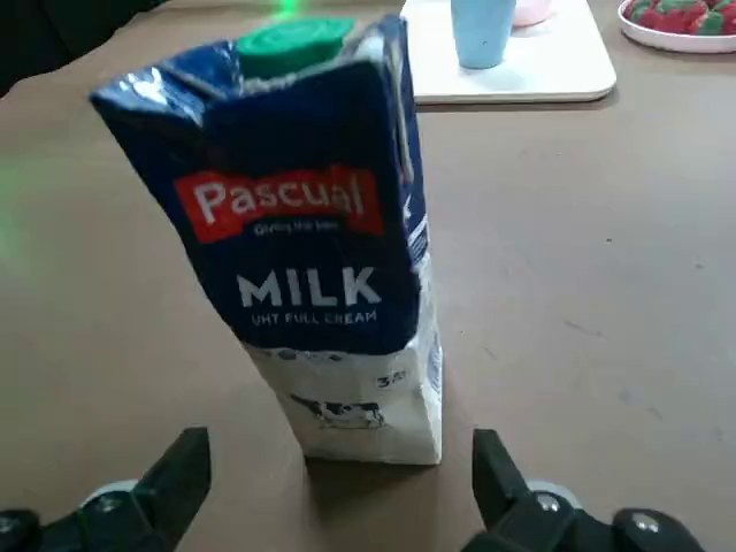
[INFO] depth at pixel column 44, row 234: 41cm.
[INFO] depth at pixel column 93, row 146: 52cm.
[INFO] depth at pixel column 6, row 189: 48cm.
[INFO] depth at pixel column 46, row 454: 25cm.
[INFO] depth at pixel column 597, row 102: 45cm.
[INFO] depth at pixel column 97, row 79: 67cm.
